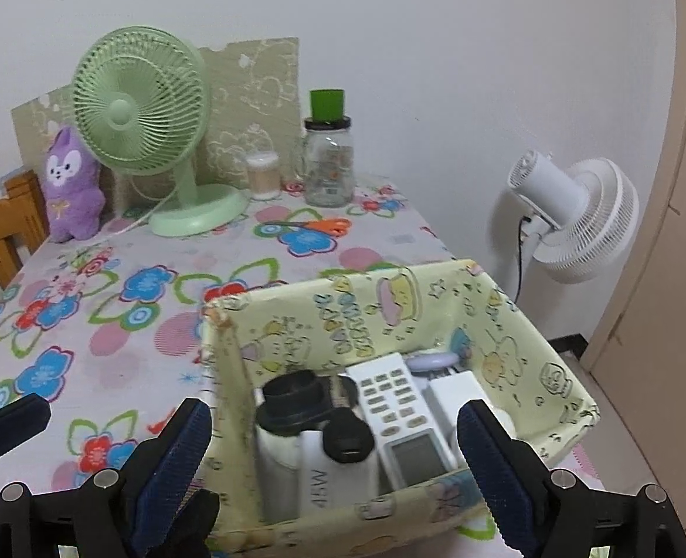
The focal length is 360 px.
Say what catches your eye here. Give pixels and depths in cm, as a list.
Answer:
- black plug (348, 436): 19.0 cm
- black-capped white bottle (292, 392): 21.6 cm
- white remote (403, 403): 23.6 cm
- yellow cartoon-print fabric box (540, 352): 18.8 cm
- white floor fan (577, 217): 59.4 cm

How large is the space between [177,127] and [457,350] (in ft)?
1.340

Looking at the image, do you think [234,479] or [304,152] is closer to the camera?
[234,479]

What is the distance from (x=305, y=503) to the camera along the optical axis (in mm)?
169

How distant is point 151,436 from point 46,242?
567 mm

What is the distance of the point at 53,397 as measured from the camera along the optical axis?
0.256m

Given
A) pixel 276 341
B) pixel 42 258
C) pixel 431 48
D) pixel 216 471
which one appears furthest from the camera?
pixel 431 48

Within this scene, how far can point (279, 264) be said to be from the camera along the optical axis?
1.433 ft

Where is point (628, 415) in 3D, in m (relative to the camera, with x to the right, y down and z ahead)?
(1.043, 0.462, 0.932)

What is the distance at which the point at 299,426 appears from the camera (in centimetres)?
21.1

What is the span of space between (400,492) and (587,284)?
1189 millimetres

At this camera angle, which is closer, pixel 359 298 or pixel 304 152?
pixel 359 298

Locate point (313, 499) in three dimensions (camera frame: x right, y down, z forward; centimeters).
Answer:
(-1.5, 12.0, 17.0)

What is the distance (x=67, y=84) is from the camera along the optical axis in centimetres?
45.6

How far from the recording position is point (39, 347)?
31.1 cm

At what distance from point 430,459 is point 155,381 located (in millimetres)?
240

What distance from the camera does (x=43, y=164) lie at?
20.51 inches

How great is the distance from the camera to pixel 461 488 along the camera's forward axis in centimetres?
12.3
